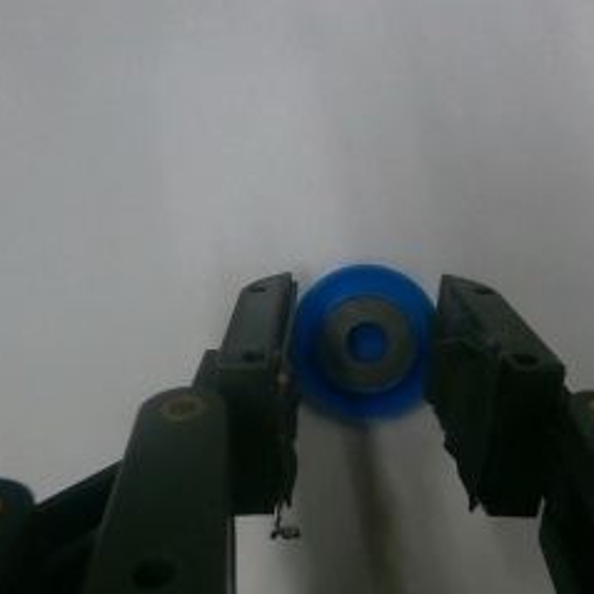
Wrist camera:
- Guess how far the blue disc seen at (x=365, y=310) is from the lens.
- approx. 8.7 cm
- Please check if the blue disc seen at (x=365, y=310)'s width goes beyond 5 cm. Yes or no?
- no
